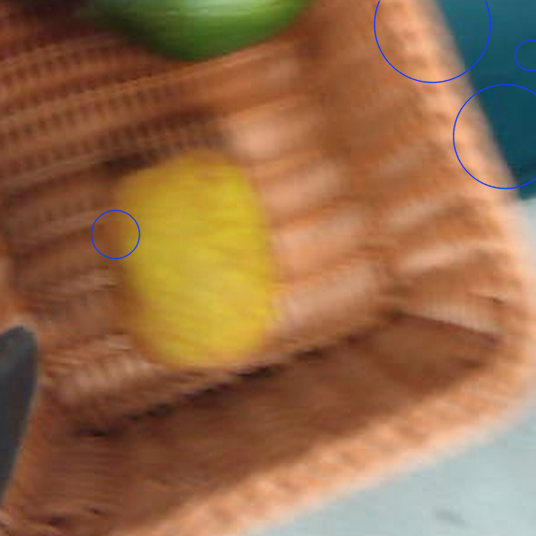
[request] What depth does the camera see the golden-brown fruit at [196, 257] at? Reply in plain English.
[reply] Along the camera's viewing axis, the golden-brown fruit at [196, 257] is 247mm out.
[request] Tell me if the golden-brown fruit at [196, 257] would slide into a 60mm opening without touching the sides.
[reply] Yes
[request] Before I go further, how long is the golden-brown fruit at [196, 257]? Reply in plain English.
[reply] The estimate for the length of the golden-brown fruit at [196, 257] is 67mm.
